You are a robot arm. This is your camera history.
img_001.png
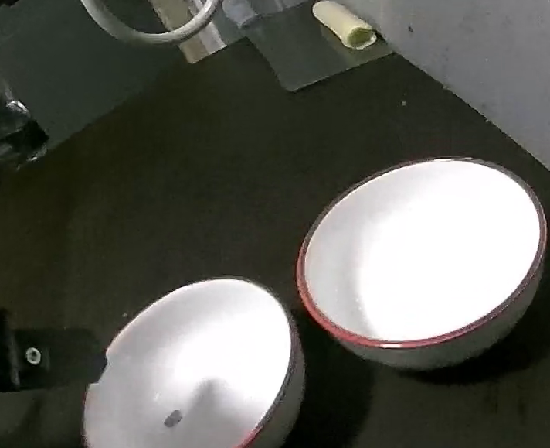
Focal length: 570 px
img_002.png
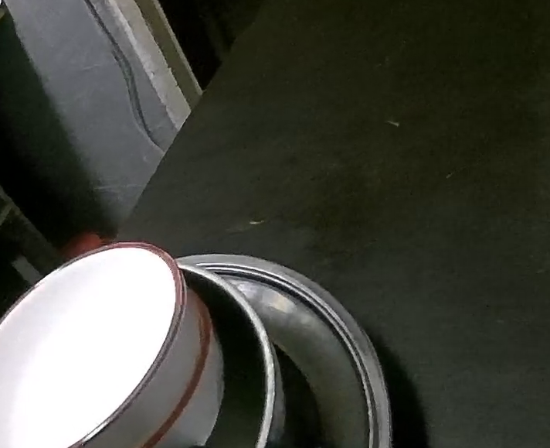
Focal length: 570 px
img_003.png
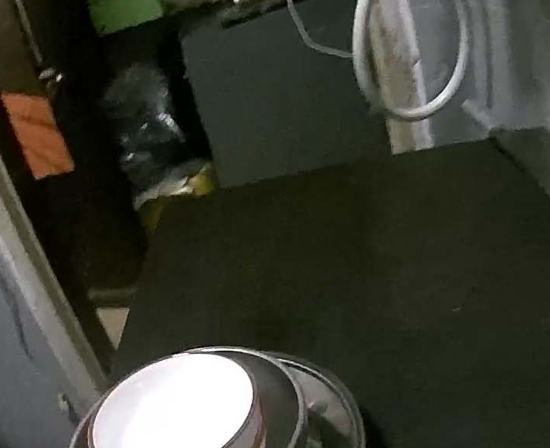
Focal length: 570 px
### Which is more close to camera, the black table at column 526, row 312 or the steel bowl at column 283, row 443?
The steel bowl.

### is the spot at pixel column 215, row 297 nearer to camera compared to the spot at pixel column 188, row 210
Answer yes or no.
Yes.

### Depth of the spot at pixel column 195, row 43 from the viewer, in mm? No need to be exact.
1248 mm.

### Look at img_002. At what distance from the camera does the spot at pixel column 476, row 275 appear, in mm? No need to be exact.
237 mm.

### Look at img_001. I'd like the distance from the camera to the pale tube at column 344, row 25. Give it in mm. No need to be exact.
396 mm.

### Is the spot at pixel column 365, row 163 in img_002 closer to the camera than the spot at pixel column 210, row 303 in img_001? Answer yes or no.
No.

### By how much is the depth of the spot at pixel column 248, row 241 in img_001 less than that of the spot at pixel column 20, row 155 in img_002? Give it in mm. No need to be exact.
917 mm.

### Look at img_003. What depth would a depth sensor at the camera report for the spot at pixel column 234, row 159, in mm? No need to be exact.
1380 mm.

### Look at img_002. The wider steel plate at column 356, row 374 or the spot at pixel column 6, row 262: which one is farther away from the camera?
The spot at pixel column 6, row 262.

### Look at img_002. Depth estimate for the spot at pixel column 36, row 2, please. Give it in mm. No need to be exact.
893 mm.

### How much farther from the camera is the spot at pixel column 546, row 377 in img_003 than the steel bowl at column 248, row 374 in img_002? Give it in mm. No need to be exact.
172 mm.

